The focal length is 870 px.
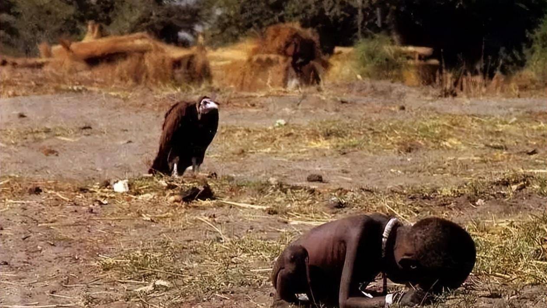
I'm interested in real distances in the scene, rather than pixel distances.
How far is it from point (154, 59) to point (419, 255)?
17548 millimetres

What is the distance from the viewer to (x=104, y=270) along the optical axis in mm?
5172

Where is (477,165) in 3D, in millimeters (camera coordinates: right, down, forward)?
(2358, 128, 10039)

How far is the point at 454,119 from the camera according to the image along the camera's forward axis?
14.2 m

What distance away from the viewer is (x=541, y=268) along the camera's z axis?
4781mm

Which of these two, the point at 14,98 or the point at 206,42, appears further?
the point at 206,42

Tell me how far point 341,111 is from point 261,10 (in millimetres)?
6485

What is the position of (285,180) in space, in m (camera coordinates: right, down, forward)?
(0.13, 0.27, 8.96)

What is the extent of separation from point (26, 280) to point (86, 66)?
1594cm

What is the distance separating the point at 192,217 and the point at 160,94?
11252 millimetres

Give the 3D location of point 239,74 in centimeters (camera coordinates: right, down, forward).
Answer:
(-80, -185, 2033)

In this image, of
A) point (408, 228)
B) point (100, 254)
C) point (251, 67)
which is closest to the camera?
point (408, 228)

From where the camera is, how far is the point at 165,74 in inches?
811

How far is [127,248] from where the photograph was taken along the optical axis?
18.8ft

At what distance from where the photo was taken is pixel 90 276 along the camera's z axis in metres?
5.11

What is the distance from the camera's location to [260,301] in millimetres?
4438

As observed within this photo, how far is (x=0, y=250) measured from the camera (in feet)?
19.0

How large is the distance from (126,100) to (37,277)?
11888 millimetres

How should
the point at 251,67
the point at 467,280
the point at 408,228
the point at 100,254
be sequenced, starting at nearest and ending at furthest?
the point at 408,228 < the point at 467,280 < the point at 100,254 < the point at 251,67

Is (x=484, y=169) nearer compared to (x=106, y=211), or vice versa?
(x=106, y=211)

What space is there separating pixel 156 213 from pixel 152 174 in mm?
1718

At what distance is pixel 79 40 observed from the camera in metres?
21.1

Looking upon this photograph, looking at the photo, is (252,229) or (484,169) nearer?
(252,229)
